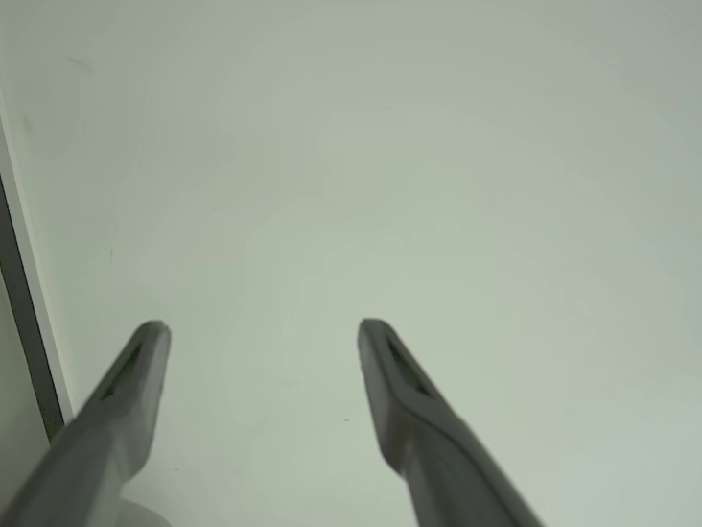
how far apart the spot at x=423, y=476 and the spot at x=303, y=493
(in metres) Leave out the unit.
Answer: 0.977
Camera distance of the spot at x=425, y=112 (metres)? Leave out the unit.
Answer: 0.681
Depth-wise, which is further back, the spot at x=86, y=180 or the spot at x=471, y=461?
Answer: spot at x=86, y=180
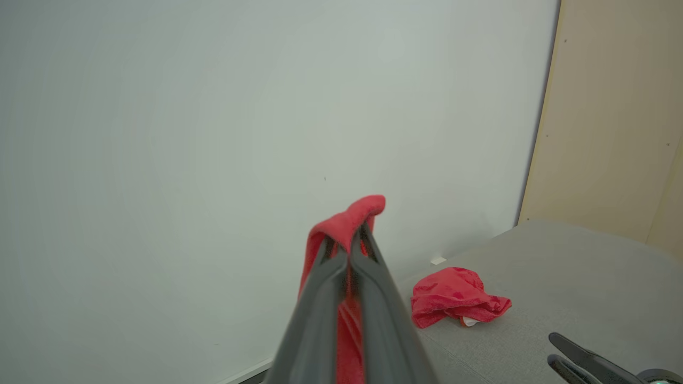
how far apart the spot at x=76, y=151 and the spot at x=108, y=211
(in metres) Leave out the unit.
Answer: 0.115
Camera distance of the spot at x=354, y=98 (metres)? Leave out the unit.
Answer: 0.725
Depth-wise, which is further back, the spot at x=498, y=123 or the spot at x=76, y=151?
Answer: spot at x=498, y=123
